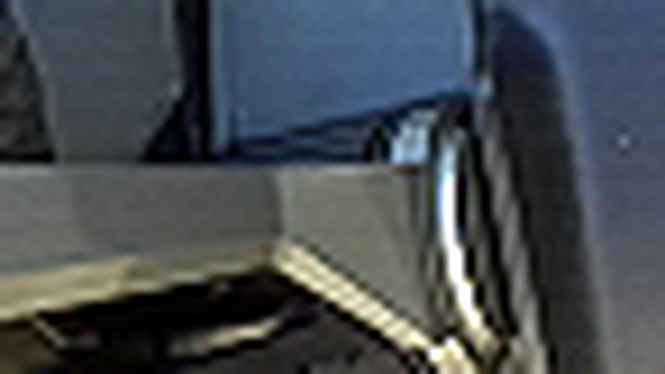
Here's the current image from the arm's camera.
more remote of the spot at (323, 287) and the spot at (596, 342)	The spot at (596, 342)
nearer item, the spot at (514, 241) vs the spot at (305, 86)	The spot at (514, 241)
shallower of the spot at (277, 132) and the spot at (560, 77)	The spot at (560, 77)
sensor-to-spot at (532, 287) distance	38.2 cm
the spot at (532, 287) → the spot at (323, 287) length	13.0 cm
